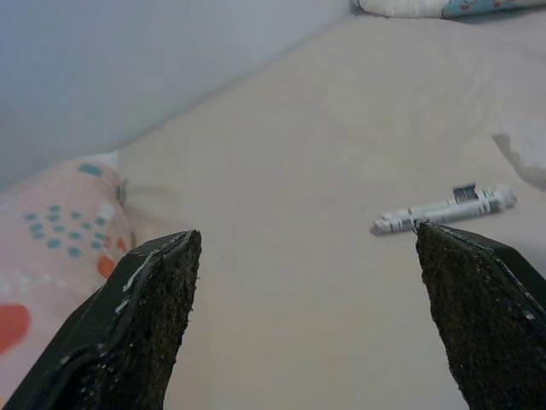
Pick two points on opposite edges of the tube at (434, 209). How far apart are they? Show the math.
Actual size: about 15.2 cm
Edge pixels: (372, 224), (511, 191)
Size in the image = sqrt((511 - 372)^2 + (224 - 191)^2) = 143 px
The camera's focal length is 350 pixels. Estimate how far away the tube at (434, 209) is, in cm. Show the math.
Distance from the camera = focal length * actual size / size in the image = 350 * 15.2 / 143 = 37.2 cm
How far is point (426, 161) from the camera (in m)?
0.467
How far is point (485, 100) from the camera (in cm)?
51.4
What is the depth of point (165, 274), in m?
0.079
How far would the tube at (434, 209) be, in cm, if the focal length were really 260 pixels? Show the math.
Distance from the camera = focal length * actual size / size in the image = 260 * 15.2 / 143 = 27.6 cm
